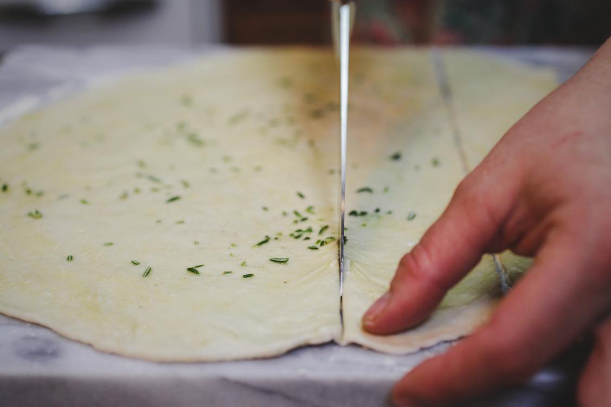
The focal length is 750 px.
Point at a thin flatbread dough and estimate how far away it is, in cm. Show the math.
Location: (423, 178)
Endpoints: (388, 351), (447, 53)
Size in the image = sqrt((447 - 388)**2 + (351 - 53)**2) = 304 px
Physical size ~ 15.0 cm
Distance = focal length * physical size / size in the image = 750 * 15.0 / 304 = 37.0 cm
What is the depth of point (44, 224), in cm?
31.0
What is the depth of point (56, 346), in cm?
25.6
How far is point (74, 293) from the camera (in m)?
0.270
